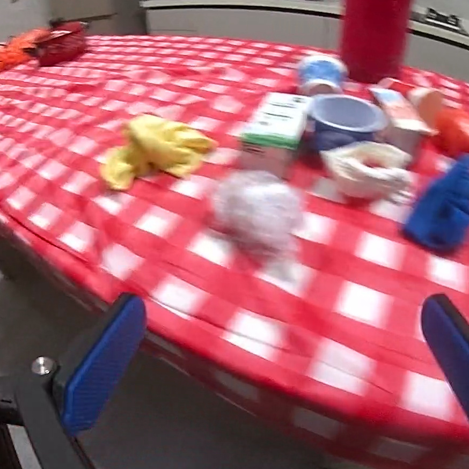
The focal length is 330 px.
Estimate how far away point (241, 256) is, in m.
0.256
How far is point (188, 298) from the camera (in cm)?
22.5
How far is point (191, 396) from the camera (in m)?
0.896
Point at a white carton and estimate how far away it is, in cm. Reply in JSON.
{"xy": [270, 139], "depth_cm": 31.3}
